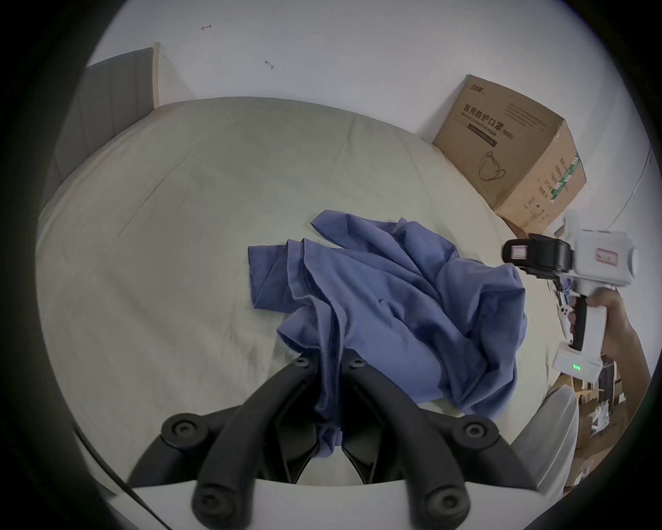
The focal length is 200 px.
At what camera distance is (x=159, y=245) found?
0.173 metres

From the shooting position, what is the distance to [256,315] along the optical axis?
168mm

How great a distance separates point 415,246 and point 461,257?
156 millimetres

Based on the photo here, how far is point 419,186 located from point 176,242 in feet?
1.580

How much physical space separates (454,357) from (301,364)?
165mm

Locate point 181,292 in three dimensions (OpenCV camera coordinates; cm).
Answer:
(-14.6, 2.7, 15.6)

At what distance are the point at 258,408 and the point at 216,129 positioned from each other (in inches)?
21.79

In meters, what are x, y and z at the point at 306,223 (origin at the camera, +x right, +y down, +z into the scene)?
(-0.032, -0.053, 0.247)

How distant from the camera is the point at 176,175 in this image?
0.240 meters

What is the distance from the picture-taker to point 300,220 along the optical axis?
9.77 inches

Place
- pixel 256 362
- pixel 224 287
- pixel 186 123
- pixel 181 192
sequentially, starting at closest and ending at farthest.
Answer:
pixel 256 362
pixel 224 287
pixel 181 192
pixel 186 123

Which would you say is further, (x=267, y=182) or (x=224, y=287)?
(x=267, y=182)

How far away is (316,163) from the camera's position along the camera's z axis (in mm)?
342

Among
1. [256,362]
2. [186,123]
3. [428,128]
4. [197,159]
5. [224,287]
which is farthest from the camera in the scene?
[428,128]

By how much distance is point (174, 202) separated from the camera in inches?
8.27

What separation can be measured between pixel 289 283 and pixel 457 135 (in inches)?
42.38

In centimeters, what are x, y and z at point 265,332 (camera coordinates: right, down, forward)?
(-5.8, 6.0, 16.2)

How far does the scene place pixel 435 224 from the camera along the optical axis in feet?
1.102

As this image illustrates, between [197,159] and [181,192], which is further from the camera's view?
[197,159]

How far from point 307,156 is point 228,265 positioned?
0.276 m

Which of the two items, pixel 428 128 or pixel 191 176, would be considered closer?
pixel 191 176

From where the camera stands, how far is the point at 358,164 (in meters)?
0.385

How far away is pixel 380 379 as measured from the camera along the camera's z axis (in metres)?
0.074
